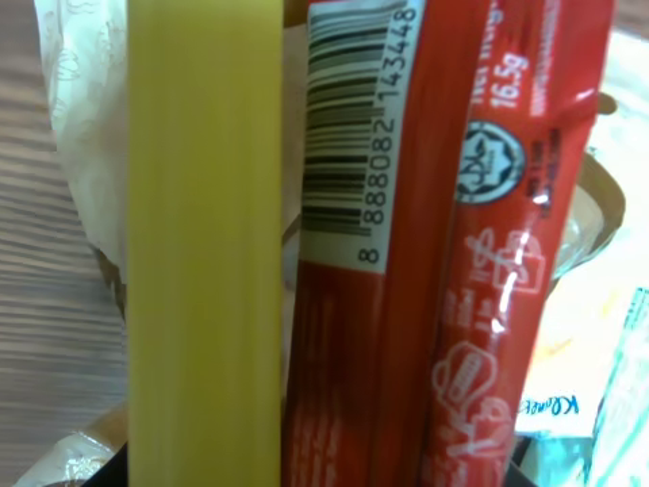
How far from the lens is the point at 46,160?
14.8cm

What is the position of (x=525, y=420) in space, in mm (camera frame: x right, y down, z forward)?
(77, 68, 173)

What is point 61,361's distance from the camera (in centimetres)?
15.9

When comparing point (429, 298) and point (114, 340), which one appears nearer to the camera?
point (429, 298)

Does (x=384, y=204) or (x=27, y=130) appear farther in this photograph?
(x=27, y=130)

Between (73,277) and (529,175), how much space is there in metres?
0.156

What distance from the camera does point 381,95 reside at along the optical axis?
64mm

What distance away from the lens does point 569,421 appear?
7.04 inches

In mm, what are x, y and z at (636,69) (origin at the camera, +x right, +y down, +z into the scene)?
(124, -69, 182)

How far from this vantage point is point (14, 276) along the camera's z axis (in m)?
0.151

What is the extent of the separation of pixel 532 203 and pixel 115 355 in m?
0.159

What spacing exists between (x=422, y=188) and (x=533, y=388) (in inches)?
5.57

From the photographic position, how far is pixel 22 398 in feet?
0.520

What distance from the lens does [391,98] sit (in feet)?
0.208

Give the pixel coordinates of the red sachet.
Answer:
(457, 272)

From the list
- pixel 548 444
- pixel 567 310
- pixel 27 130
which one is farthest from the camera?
pixel 548 444

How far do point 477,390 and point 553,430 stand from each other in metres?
0.151

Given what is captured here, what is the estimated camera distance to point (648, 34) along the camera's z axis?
7.35 inches
